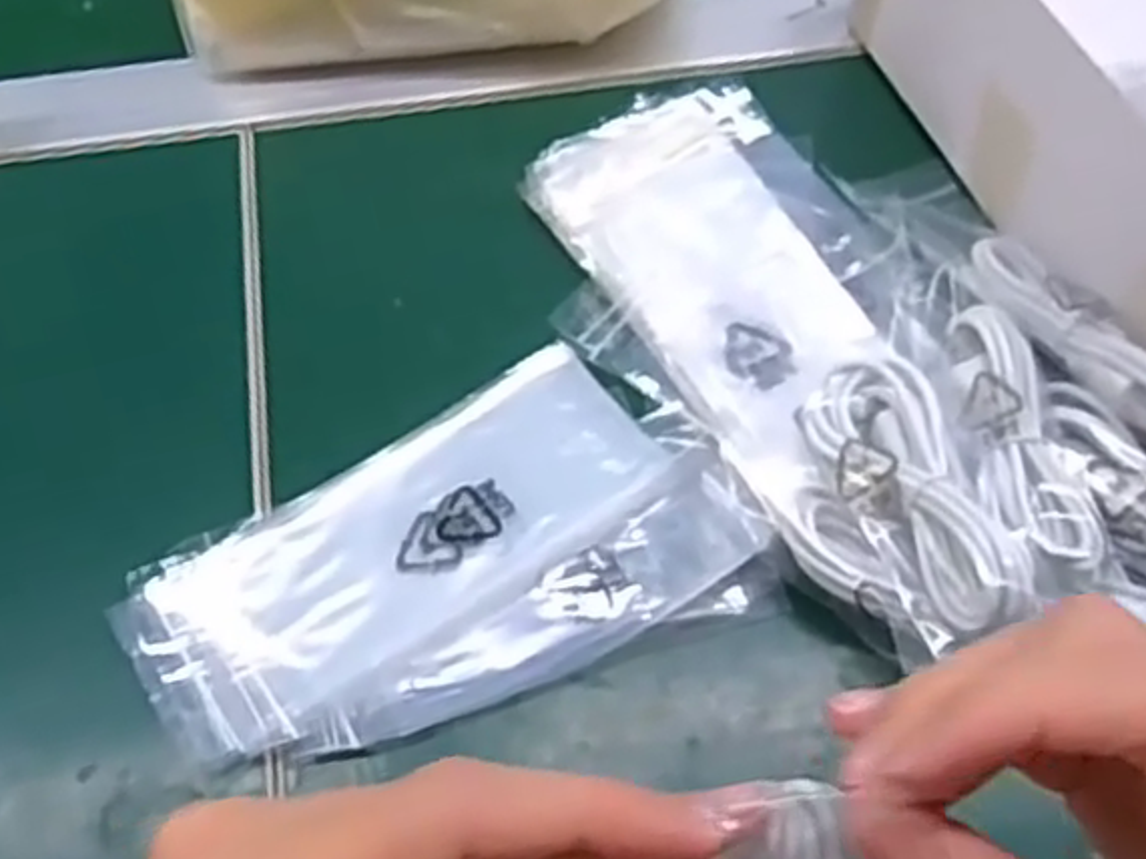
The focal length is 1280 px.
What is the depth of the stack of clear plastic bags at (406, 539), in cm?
41.3
